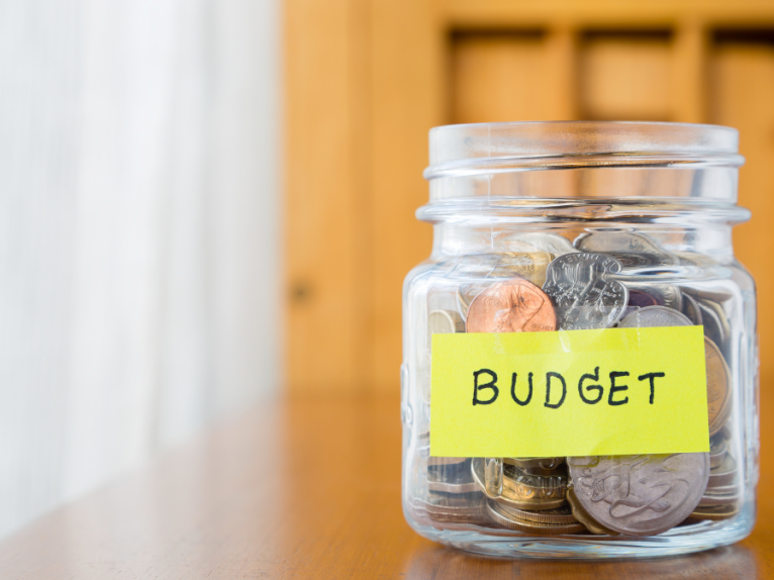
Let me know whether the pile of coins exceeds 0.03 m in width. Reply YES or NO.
YES.
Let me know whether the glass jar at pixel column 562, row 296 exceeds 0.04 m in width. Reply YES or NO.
YES.
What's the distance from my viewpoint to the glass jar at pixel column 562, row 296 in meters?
0.249 m.
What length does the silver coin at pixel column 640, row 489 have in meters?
0.028 m.
